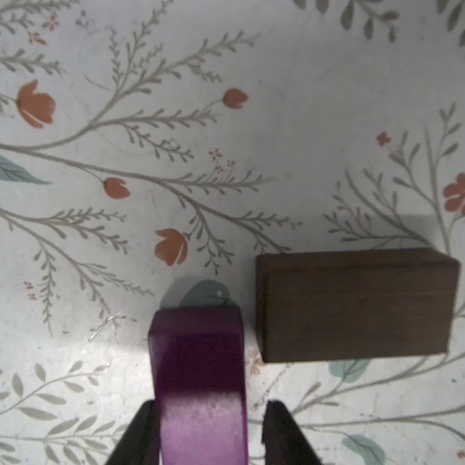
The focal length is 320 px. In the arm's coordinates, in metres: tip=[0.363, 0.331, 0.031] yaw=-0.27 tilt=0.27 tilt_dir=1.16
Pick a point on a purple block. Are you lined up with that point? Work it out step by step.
Purple block: pixel (193, 352)
Where the gripper would land: (218, 403)
Gap right in the picture ≈ -0.008 m
Gap up in the picture ≈ 0.018 m
Picture right, in the arm's axes = (cos(yaw), sin(yaw)) = (cos(-0.27), sin(-0.27)) = (0.964, -0.267)
Picture up, in the arm's axes = (-sin(yaw), cos(yaw)) = (0.267, 0.964)
Move = gap right × picture right + gap up × picture up = -0.008 × (0.964, -0.267) + 0.018 × (0.267, 0.964) = (-0.003, 0.019) m
Target = tip + move = (0.363, 0.331) + (-0.003, 0.019) = (0.360, 0.350) m
Distance to move = √((-0.003)² + 0.019²) = 0.019 m
Lined up (within 0.02 m)? 0.019 < 0.02, so yes
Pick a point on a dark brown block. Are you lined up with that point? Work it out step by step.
Dark brown block: pixel (356, 304)
Where the gripper would land: (218, 403)
Gap right in the picture ≈ 0.041 m
Gap up in the picture ≈ 0.031 m
Picture right, in the arm's axes = (cos(yaw), sin(yaw)) = (cos(-0.27), sin(-0.27)) = (0.964, -0.267)
Picture up, in the arm's axes = (-sin(yaw), cos(yaw)) = (0.267, 0.964)
Move = gap right × picture right + gap up × picture up = 0.041 × (0.964, -0.267) + 0.031 × (0.267, 0.964) = (0.048, 0.019) m
Target = tip + move = (0.363, 0.331) + (0.048, 0.019) = (0.411, 0.350) m
Distance to move = √(0.048² + 0.019²) = 0.052 m
Lined up (within 0.02 m)? 0.052 ≥ 0.02, so no
